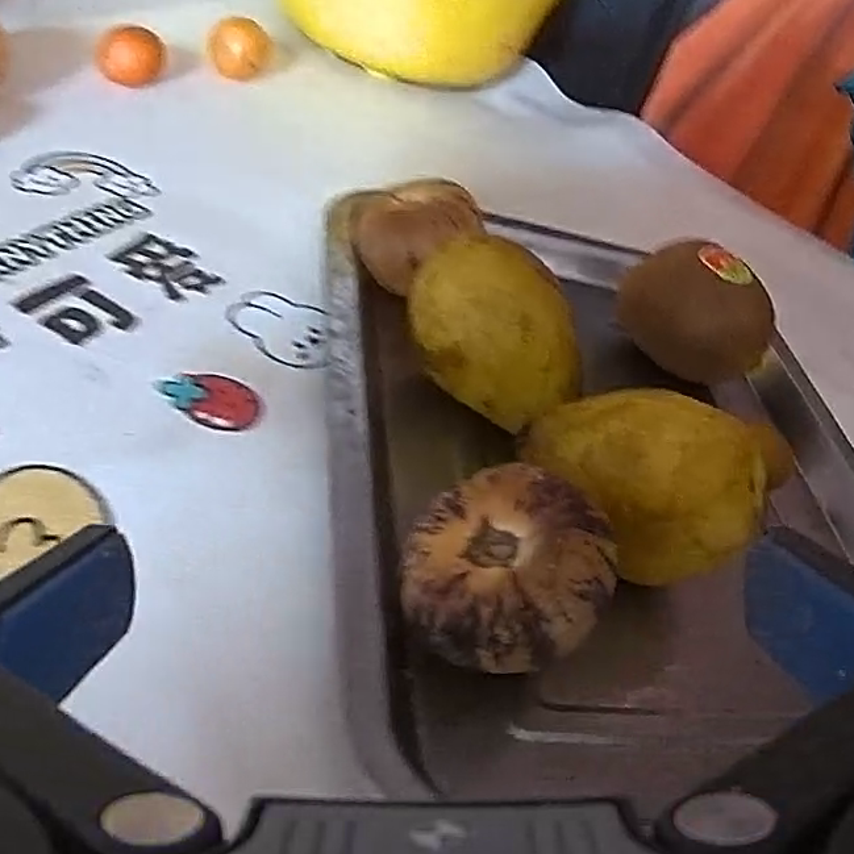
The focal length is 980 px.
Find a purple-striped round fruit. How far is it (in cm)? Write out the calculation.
Location: (507, 586)
Edge pixels: (449, 662), (563, 481)
Span in the image = sqrt((563 - 449)^2 + (662 - 481)^2) = 214 px
True span ≈ 4.9 cm
Distance = focal length * true span / span in the image = 980 * 4.9 / 214 = 22.4 cm
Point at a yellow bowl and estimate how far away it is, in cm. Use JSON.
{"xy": [415, 4], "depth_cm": 54.0}
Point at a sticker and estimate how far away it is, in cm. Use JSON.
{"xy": [725, 265], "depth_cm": 37.7}
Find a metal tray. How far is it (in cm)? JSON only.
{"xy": [354, 440], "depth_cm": 27.3}
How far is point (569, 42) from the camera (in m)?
0.924
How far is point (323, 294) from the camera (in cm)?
36.0
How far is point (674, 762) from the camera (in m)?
0.221
